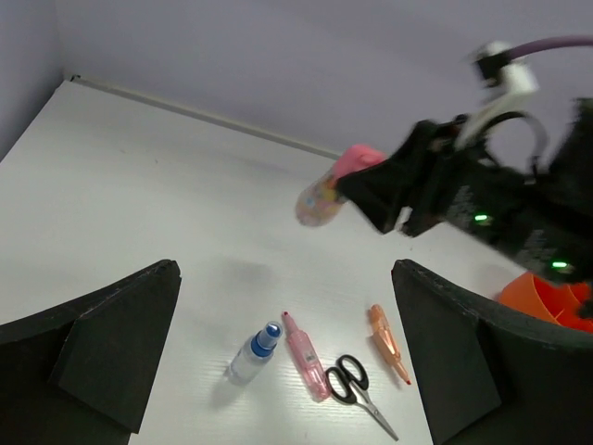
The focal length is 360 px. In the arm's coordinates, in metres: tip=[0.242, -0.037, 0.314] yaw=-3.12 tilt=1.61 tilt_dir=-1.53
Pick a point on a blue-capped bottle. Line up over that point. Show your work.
Blue-capped bottle: pixel (256, 352)
Spot straight below the gripper: (189, 430)
Error right in the picture ≈ 0.042 m
Error up in the picture ≈ 0.054 m
Picture right, in the arm's axes = (cos(yaw), sin(yaw)) = (cos(-3.12), sin(-3.12)) = (-1.000, -0.022)
Picture up, in the arm's axes = (-sin(yaw), cos(yaw)) = (0.022, -1.000)
Move = error right × picture right + error up × picture up = 0.042 × (-1.000, -0.022) + 0.054 × (0.022, -1.000) = (-0.041, -0.055) m
Goal = tip + move = (0.242, -0.037) + (-0.041, -0.055) = (0.201, -0.092) m
Length of the move = √((-0.041)² + (-0.055)²) = 0.069 m
Lined up before moving (within 0.02 m)? 0.069 ≥ 0.02, so no
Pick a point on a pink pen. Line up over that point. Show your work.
Pink pen: pixel (308, 362)
Spot straight below the gripper: (189, 430)
Error right in the picture ≈ 0.128 m
Error up in the picture ≈ 0.085 m
Picture right, in the arm's axes = (cos(yaw), sin(yaw)) = (cos(-3.12), sin(-3.12)) = (-1.000, -0.022)
Picture up, in the arm's axes = (-sin(yaw), cos(yaw)) = (0.022, -1.000)
Move = error right × picture right + error up × picture up = 0.128 × (-1.000, -0.022) + 0.085 × (0.022, -1.000) = (-0.126, -0.088) m
Goal = tip + move = (0.242, -0.037) + (-0.126, -0.088) = (0.116, -0.125) m
Length of the move = √((-0.126)² + (-0.088)²) = 0.154 m
Lined up before moving (within 0.02 m)? 0.154 ≥ 0.02, so no
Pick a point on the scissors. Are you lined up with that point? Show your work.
Scissors: pixel (353, 384)
Spot straight below the gripper: (189, 430)
Error right in the picture ≈ 0.194 m
Error up in the picture ≈ 0.068 m
Picture right, in the arm's axes = (cos(yaw), sin(yaw)) = (cos(-3.12), sin(-3.12)) = (-1.000, -0.022)
Picture up, in the arm's axes = (-sin(yaw), cos(yaw)) = (0.022, -1.000)
Move = error right × picture right + error up × picture up = 0.194 × (-1.000, -0.022) + 0.068 × (0.022, -1.000) = (-0.193, -0.072) m
Goal = tip + move = (0.242, -0.037) + (-0.193, -0.072) = (0.049, -0.109) m
Length of the move = √((-0.193)² + (-0.072)²) = 0.206 m
Lined up (within 0.02 m)? 0.206 ≥ 0.02, so no
